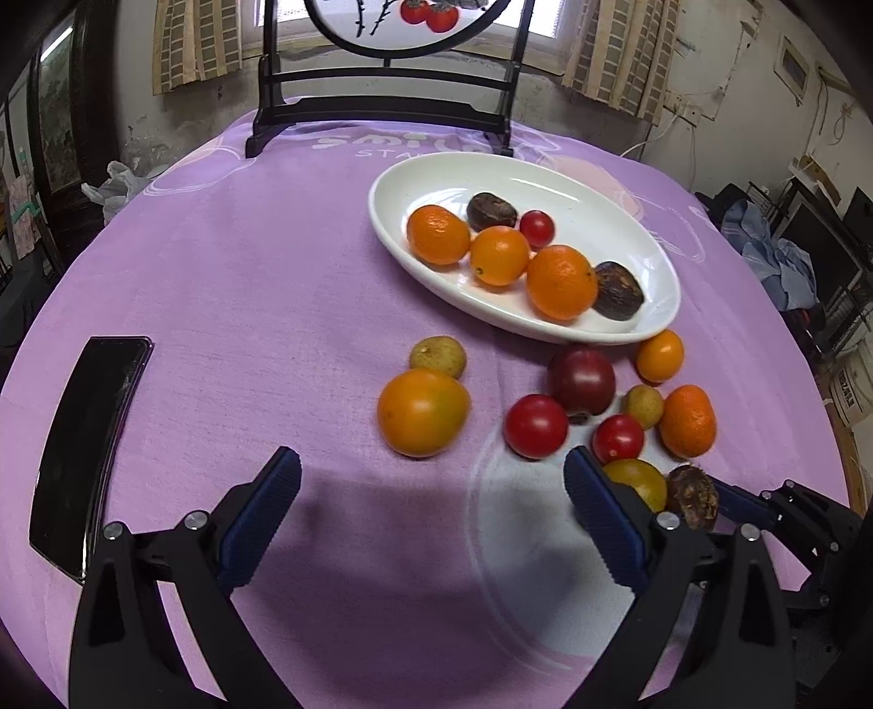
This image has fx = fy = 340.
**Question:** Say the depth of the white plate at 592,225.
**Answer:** 29.2 cm

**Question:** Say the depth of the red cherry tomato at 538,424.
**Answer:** 14.1 cm

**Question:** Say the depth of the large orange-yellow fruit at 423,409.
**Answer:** 13.1 cm

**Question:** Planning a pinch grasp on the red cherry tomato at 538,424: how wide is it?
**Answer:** 2.9 cm

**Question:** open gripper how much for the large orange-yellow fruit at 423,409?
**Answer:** 3.6 cm

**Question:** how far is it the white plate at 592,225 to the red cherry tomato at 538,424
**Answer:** 25.1 cm

